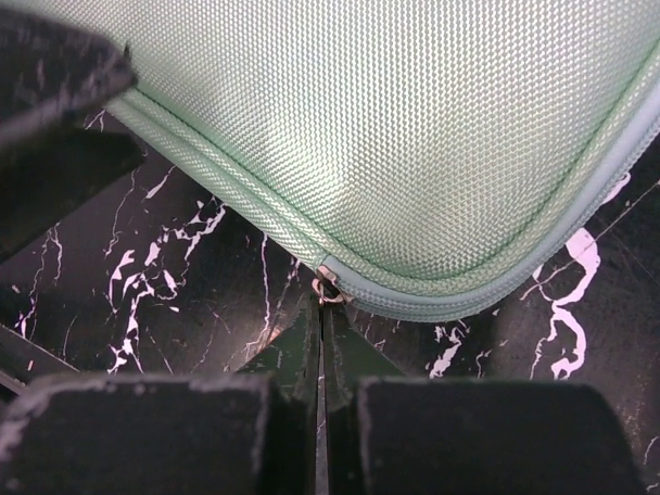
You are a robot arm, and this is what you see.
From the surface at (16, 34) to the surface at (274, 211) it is 7.2 cm.
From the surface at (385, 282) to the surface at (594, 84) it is 7.7 cm.
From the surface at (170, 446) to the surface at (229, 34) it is 13.0 cm.
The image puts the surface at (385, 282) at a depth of 12.4 cm.
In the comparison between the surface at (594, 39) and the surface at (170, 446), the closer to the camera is the surface at (170, 446).
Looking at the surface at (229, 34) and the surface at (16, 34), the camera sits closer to the surface at (16, 34).
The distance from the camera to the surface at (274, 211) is 13.1 cm.
